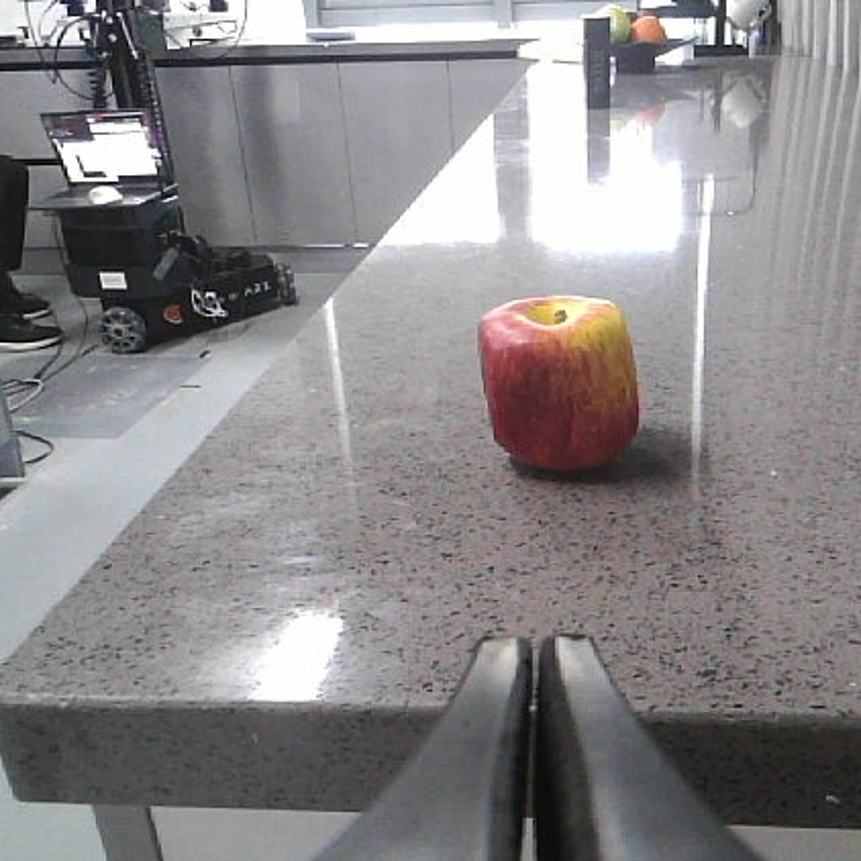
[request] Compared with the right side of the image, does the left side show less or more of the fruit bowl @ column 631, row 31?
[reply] less
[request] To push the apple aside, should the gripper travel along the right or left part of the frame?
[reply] right
